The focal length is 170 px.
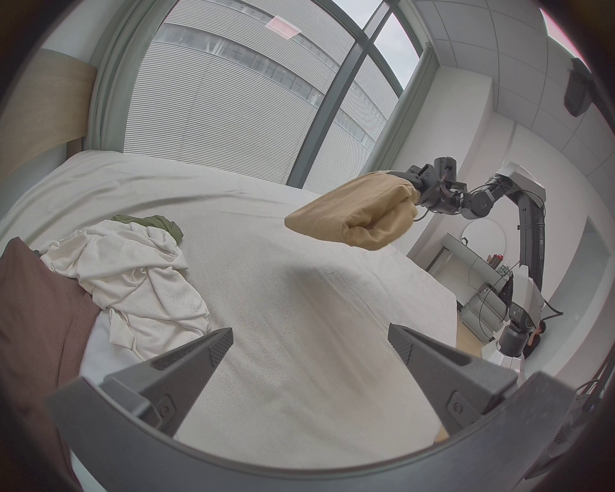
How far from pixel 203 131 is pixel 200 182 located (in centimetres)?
57.1

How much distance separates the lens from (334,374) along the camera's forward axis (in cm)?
22.1

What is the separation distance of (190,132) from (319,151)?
1.03 m

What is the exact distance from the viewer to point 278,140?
119.1 centimetres

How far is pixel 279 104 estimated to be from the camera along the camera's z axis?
1.01m

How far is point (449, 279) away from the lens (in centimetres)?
195.4

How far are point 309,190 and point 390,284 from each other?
1.25m

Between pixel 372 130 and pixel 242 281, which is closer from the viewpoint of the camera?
pixel 242 281

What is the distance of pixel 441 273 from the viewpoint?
2.03m

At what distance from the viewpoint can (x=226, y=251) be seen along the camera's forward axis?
1.164 feet

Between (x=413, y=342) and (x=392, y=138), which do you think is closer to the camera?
(x=413, y=342)

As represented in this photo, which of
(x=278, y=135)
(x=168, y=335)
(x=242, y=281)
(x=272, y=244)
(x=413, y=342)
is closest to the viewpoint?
(x=413, y=342)

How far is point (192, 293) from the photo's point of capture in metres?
0.21

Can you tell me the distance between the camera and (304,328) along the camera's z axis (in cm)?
28.0

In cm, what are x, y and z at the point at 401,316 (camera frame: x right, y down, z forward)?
(27.7, 20.6, 42.2)

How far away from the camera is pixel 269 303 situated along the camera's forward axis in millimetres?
295

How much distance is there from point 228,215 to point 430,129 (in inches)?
93.04

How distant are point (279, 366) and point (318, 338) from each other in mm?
93

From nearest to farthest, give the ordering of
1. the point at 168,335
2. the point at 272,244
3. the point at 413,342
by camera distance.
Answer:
1. the point at 413,342
2. the point at 168,335
3. the point at 272,244

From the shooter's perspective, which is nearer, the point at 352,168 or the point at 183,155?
the point at 183,155

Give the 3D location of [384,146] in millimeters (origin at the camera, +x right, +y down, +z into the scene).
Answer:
(856, -1094, 1555)

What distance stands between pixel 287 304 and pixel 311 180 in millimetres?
1411

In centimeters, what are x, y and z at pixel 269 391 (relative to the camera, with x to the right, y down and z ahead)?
(-4.8, 18.7, 16.8)
